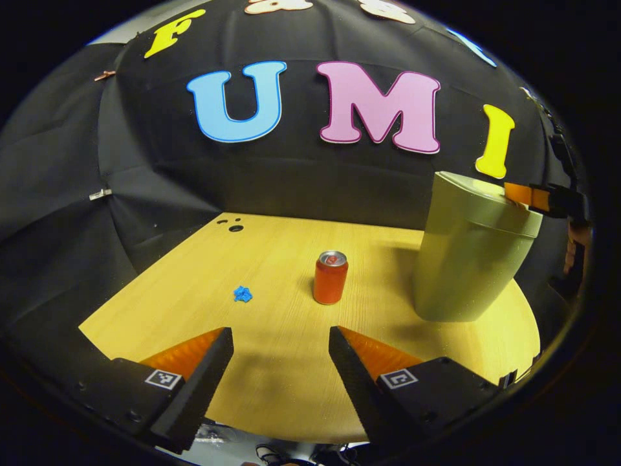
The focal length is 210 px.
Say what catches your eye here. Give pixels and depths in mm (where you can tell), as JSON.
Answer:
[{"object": "small blue crumpled paper", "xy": [242, 294], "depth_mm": 407}, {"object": "pale green bin", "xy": [470, 259]}, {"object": "red pop can", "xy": [329, 277], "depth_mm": 361}, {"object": "wooden desktop", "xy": [275, 362], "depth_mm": 266}]

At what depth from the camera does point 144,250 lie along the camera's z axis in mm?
689

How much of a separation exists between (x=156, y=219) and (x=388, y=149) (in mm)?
945

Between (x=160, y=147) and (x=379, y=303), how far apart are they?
949mm

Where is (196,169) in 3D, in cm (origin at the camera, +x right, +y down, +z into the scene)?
(-42.1, -27.9, 66.3)

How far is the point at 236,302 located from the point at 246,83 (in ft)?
2.270

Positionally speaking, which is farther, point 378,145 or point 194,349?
point 378,145

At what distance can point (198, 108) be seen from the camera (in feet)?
1.650

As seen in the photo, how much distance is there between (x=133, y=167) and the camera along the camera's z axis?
57.5cm

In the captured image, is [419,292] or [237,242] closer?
[419,292]

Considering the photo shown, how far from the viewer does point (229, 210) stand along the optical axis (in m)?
0.770

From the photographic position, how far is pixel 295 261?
537mm

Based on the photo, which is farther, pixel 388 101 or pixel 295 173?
pixel 295 173

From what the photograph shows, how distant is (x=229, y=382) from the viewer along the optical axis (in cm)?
21.6

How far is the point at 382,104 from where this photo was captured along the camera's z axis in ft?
1.450

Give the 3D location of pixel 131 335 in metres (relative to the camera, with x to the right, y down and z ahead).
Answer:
(-0.337, 0.231, 0.240)

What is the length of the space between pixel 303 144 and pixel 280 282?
0.450 meters

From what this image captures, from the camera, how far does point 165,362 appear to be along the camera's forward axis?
2.87 inches
